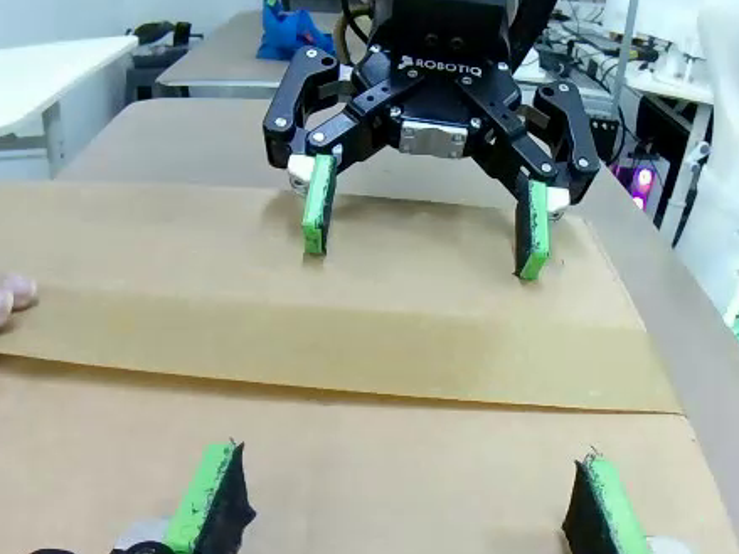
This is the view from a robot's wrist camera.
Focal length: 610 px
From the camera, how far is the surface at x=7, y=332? 198 mm
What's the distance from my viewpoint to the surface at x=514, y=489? 155 mm
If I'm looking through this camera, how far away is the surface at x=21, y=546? 125 mm
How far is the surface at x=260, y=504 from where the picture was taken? 146 mm
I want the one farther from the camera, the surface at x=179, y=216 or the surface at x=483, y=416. The surface at x=179, y=216
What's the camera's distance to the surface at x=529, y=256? 242 mm
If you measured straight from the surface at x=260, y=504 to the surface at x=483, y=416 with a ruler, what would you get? 72 mm
